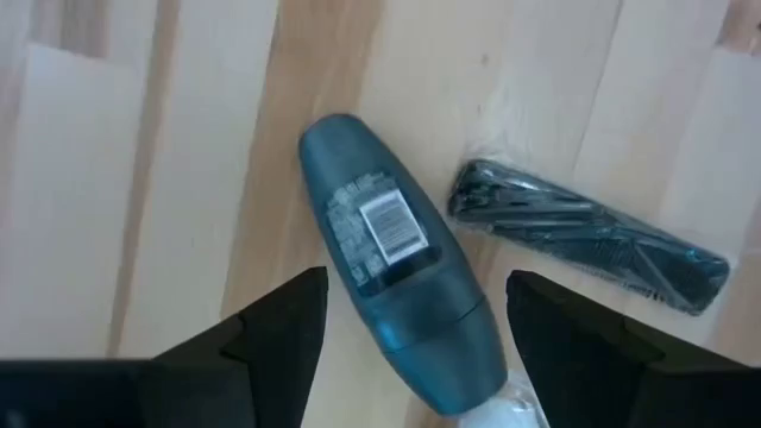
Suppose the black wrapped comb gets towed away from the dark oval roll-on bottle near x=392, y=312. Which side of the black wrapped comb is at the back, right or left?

left

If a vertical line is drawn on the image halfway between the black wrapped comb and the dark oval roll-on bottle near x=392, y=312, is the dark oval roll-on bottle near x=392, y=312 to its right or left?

left

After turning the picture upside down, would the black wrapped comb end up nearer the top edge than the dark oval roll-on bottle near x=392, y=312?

no

